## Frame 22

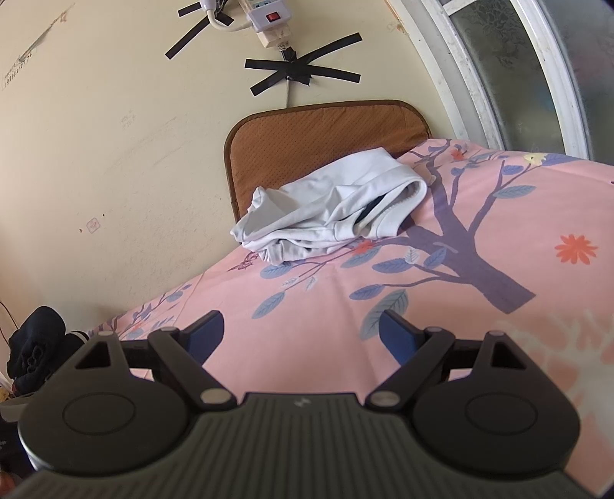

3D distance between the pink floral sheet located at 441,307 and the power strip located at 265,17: 46 centimetres.
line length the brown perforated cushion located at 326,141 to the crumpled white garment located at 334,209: 21 centimetres.
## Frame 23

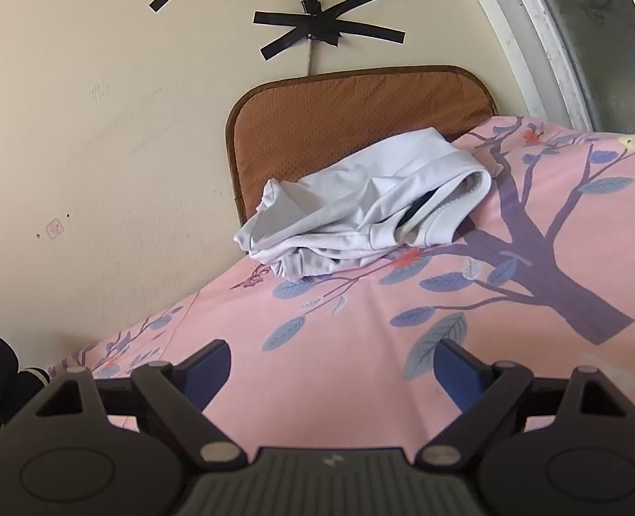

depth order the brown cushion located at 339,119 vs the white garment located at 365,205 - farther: The brown cushion.
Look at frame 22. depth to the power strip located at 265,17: 34 centimetres.
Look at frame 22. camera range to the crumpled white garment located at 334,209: 31 centimetres.
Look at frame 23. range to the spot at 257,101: 45 centimetres.
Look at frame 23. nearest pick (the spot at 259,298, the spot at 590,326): The spot at 590,326.
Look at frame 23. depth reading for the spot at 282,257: 31 centimetres.
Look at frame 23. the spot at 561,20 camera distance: 35 centimetres.
